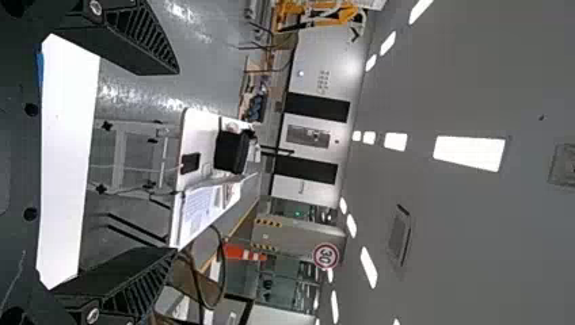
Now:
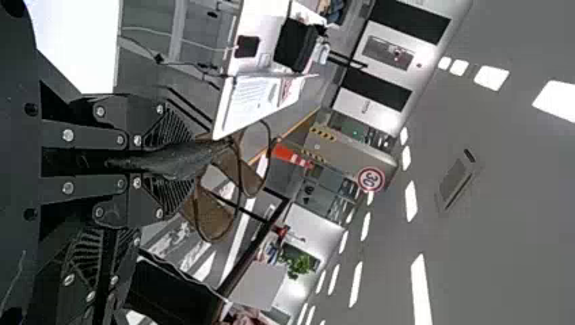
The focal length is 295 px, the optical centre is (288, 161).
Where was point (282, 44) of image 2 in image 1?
[219, 152]
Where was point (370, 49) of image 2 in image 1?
[292, 136]
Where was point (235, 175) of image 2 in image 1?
[192, 289]
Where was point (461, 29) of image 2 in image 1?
[361, 106]
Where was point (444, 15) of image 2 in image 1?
[343, 99]
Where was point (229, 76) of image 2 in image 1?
[178, 192]
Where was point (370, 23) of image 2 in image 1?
[286, 115]
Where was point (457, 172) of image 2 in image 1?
[399, 228]
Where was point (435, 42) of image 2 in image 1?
[344, 121]
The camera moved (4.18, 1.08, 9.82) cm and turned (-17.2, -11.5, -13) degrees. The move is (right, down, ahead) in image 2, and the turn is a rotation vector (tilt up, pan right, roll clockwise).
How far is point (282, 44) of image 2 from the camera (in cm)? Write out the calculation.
Same point in image 1: (219, 152)
Lens distortion: small
Without the rotation = (219, 152) rotated by (17.2, 11.5, 13) degrees = (291, 52)
Disparity in x = 291 − 282 = 9 px, too small to triangulate
Depth ≈ 131.8 cm
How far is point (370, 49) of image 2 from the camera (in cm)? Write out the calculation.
Same point in image 1: (292, 136)
Lens distortion: small
Without the rotation = (292, 136) rotated by (17.2, 11.5, 13) degrees = (372, 49)
Disparity in x = 372 − 370 = 2 px, too small to triangulate
Depth ≈ 837.2 cm
